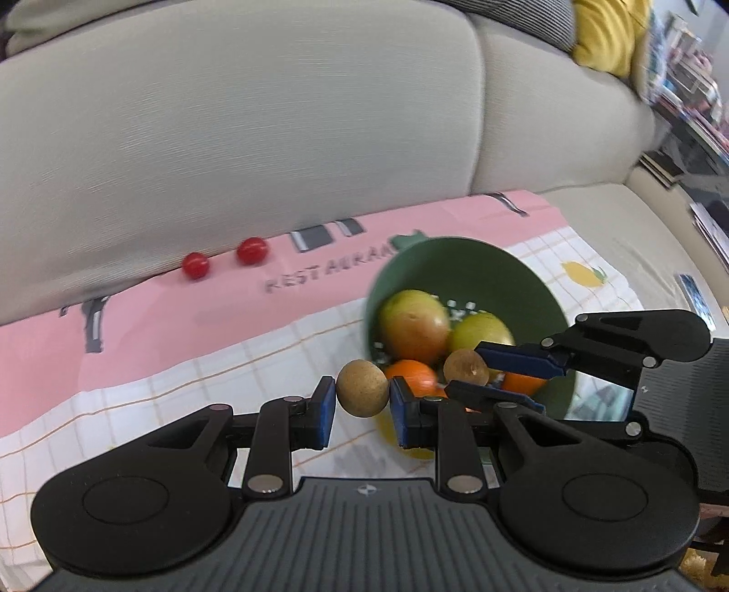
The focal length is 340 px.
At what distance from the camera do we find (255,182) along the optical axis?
1.071ft

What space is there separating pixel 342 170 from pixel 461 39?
0.846ft

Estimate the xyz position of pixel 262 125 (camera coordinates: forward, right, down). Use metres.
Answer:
(0.295, -0.105, -0.175)

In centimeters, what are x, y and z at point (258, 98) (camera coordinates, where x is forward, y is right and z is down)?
(27.9, -10.7, -19.8)

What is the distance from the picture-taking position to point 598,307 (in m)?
0.388

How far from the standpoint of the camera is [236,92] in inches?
10.42

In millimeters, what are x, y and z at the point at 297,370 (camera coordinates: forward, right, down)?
(281, -60, 59)

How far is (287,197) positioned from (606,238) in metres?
0.557

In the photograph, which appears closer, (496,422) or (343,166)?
(496,422)

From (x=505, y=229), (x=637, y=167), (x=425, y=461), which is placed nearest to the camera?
(x=425, y=461)

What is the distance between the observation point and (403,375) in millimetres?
255

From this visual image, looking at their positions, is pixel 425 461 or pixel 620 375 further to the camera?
pixel 425 461

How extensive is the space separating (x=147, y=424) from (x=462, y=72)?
1.744 feet

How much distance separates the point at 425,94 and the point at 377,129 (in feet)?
0.274

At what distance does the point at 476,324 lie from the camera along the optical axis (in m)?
0.279

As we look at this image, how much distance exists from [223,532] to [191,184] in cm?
32.7

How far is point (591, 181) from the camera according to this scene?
26.01 inches

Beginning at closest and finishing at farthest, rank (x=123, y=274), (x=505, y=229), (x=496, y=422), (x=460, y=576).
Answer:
(x=460, y=576), (x=496, y=422), (x=123, y=274), (x=505, y=229)

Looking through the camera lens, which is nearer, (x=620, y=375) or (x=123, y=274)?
(x=620, y=375)

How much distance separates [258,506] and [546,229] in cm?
53.2

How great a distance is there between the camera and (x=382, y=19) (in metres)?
0.291

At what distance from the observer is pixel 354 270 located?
0.355 metres

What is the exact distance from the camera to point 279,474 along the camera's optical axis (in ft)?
0.211
